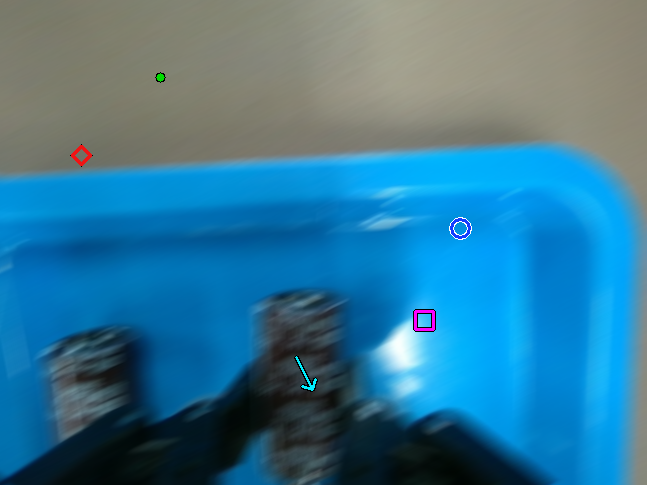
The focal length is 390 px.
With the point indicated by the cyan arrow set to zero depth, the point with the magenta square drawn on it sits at 3.7 cm.
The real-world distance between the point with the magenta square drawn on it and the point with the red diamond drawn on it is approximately 15.4 cm.
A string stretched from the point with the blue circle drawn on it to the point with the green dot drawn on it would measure 13.2 cm.
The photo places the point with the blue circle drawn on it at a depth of 15.9 cm.
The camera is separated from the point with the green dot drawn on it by 15.1 cm.
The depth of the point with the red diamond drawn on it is 15.4 cm.
